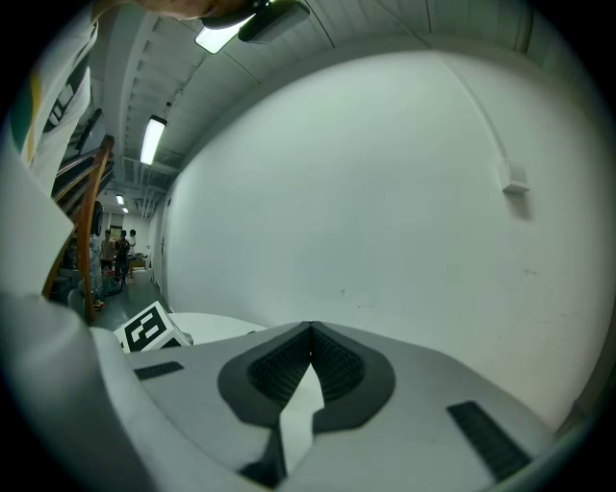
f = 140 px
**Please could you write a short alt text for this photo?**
A fisheye view from a gripper facing a large plain wall, with people in the distance on the left.

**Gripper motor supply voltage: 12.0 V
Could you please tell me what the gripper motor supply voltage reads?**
The gripper motor supply voltage reads 12.0 V.

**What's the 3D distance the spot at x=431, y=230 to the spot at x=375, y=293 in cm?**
23.4

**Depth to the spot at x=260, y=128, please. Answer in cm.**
74.4

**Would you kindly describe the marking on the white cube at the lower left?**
A black and white square marker pattern

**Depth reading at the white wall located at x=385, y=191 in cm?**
39.1

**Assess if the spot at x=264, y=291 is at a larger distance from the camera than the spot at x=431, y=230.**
Yes.

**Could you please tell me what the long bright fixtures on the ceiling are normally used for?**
Lighting the room

